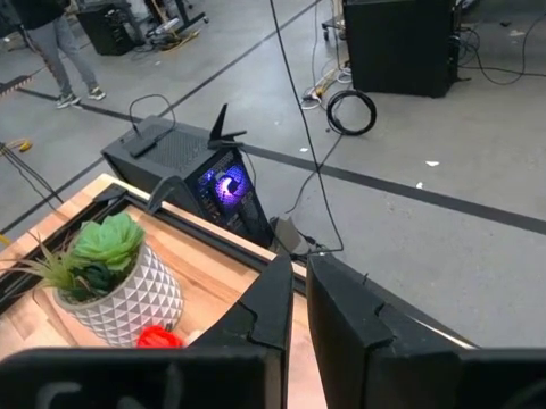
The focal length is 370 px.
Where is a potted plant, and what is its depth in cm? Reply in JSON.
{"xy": [109, 277], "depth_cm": 45.0}
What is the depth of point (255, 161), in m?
2.30
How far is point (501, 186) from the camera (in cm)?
163.5
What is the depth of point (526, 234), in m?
1.43
